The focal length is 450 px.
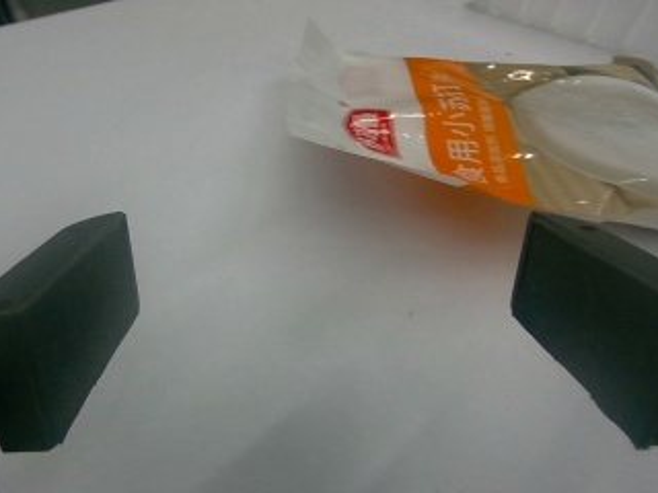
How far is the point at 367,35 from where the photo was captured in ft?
1.05

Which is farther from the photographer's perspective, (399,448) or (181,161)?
(181,161)

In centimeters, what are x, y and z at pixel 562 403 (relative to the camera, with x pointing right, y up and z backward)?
(7.0, -4.7, -13.9)

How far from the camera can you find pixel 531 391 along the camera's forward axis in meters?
0.14

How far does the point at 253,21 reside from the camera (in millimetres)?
328

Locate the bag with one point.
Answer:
[517,132]

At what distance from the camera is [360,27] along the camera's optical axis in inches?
12.99

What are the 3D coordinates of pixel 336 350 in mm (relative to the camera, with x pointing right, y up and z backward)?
(2, -33, -144)

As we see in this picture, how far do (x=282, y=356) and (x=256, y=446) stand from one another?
29mm

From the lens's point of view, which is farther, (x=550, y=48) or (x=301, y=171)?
(x=550, y=48)

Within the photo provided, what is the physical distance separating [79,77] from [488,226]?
9.63 inches

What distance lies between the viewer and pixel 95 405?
0.12 meters

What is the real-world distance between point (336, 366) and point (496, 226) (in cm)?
9.6

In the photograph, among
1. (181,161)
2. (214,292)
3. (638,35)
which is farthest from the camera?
(638,35)

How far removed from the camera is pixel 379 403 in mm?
133

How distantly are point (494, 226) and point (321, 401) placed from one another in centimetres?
10.7

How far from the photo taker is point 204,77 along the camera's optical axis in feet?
0.87

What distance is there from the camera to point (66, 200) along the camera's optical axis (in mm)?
183
